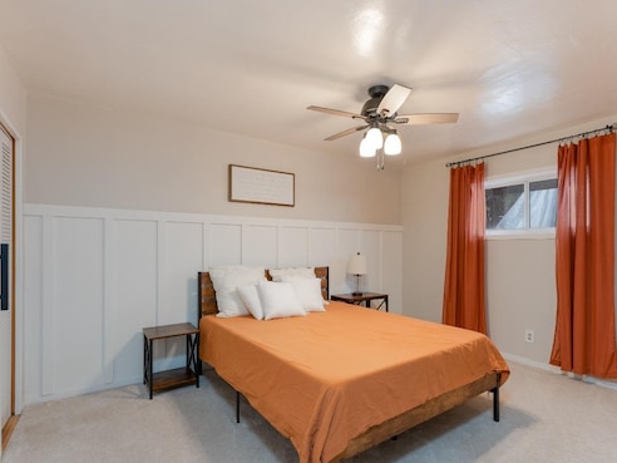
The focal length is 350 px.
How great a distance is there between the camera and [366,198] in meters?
4.96

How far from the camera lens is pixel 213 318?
10.5 feet

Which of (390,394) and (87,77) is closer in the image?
(390,394)

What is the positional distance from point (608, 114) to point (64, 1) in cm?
417

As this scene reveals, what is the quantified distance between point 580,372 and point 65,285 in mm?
4698

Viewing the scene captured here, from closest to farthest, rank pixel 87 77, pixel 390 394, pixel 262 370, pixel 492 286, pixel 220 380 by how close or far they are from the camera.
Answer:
pixel 390 394 → pixel 262 370 → pixel 87 77 → pixel 220 380 → pixel 492 286

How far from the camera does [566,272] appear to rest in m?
3.27

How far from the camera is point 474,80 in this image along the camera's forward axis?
2512 mm

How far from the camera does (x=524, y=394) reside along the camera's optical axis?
292 centimetres

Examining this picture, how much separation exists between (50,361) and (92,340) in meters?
0.31

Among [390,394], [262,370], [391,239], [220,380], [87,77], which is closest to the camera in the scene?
[390,394]

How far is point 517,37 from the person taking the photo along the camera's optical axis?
198 cm

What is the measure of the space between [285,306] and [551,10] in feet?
8.96

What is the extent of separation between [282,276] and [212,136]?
1.66 meters

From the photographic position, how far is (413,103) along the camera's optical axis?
2922mm

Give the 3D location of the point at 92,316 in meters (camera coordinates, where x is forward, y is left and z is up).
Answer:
(3.10, 1.88, -0.75)

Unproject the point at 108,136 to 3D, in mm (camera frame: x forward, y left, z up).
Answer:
(3237, 1794, 854)

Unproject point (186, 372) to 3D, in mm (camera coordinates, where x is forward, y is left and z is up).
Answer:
(3262, 1131, -1311)

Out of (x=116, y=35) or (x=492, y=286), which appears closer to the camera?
(x=116, y=35)

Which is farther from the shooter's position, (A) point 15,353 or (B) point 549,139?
(B) point 549,139

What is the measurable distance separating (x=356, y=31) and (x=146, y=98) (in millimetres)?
1912

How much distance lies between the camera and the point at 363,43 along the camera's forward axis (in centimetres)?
208

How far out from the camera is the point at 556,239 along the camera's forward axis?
3.36m
